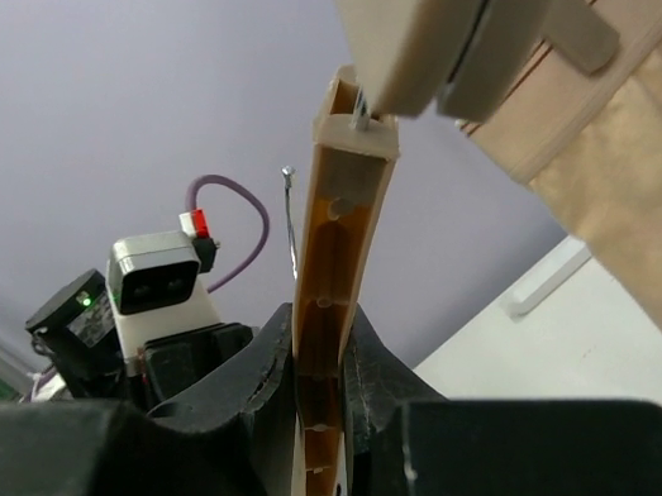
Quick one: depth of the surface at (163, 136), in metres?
0.647m
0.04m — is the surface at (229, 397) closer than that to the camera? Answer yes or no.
No
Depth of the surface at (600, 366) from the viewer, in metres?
0.493m
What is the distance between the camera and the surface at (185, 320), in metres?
0.288m
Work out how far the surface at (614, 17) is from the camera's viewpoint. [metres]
0.170m
